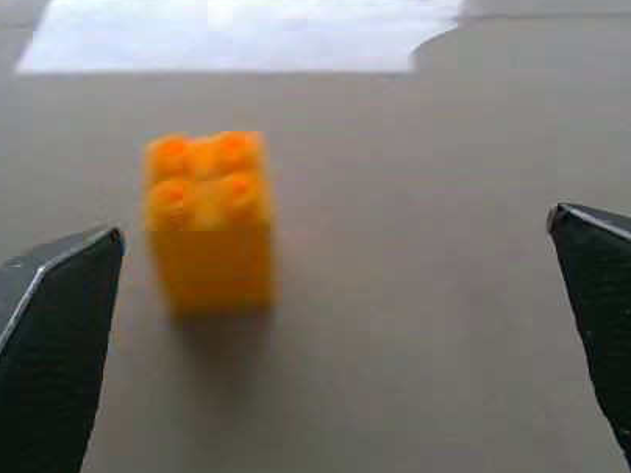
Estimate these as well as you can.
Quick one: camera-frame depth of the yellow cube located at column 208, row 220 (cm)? 14.8 centimeters
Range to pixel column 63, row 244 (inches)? 3.5 inches
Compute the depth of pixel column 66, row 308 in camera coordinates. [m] 0.076 meters
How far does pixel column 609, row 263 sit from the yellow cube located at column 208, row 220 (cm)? 9.1 centimeters
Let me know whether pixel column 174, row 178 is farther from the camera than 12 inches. no
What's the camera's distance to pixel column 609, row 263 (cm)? 8.5 centimeters
